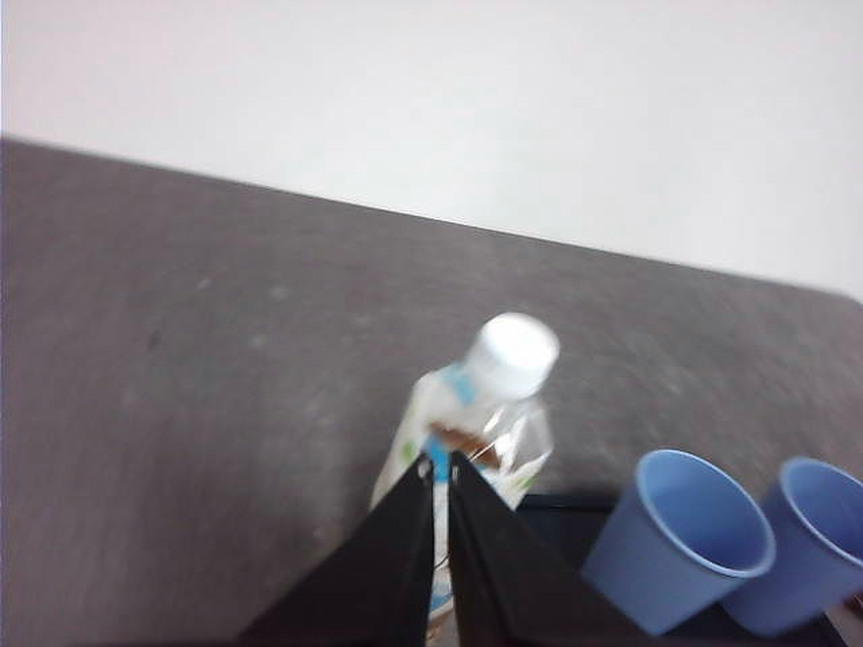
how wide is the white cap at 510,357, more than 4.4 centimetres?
Nope
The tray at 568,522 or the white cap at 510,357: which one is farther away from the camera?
tray
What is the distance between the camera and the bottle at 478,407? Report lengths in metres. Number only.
0.242
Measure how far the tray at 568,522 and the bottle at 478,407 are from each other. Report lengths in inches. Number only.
10.1
